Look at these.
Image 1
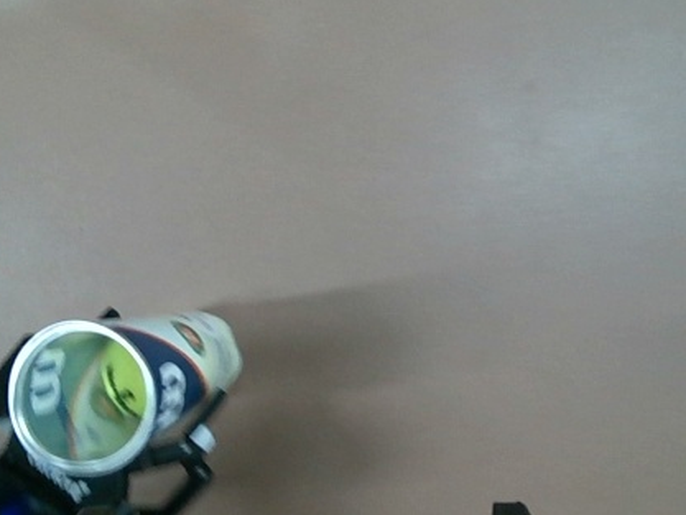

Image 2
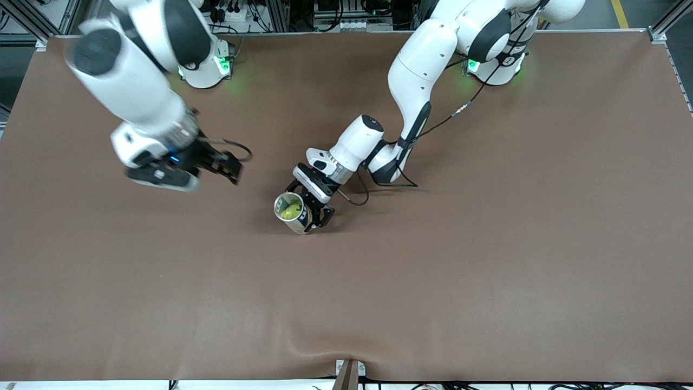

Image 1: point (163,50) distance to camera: 508 millimeters
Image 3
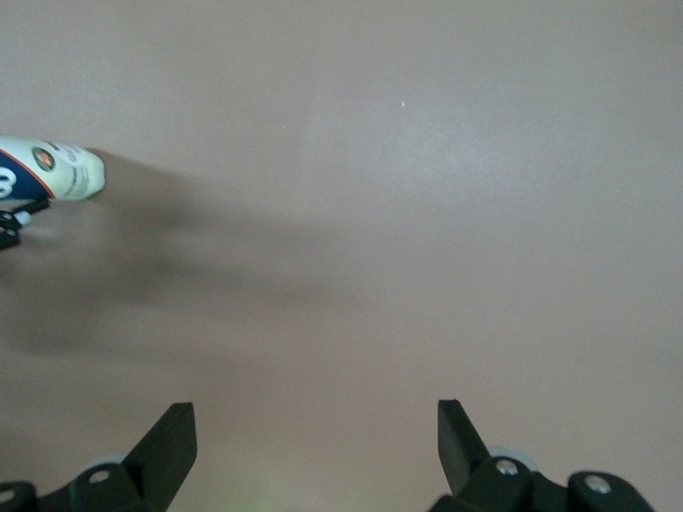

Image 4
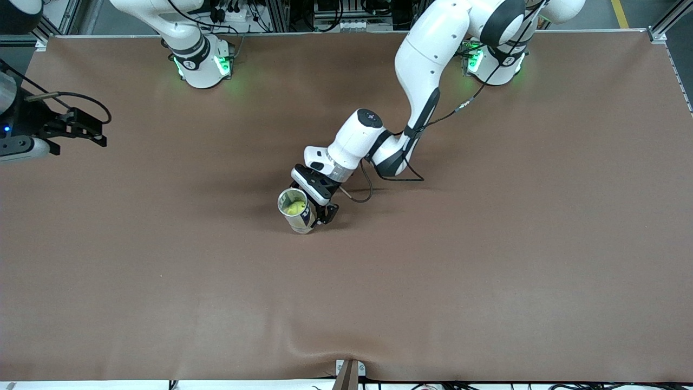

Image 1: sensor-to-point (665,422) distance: 483 millimeters
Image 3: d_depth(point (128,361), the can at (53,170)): 158 millimeters
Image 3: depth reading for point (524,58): 521 millimeters
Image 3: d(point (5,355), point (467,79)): 778 millimeters
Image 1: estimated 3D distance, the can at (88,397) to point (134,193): 223 millimeters
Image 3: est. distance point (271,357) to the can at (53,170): 361 millimeters
